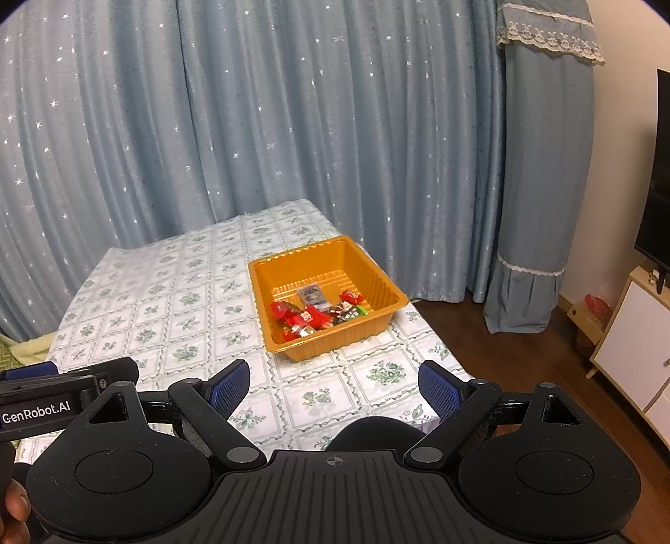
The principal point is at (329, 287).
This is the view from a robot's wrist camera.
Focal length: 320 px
Locate the red snack packet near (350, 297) in 3D relative to the camera. Output x, y, z in cm, where the axes are x right, y down, z forward.
Answer: 3.1, 1.3, 55.9
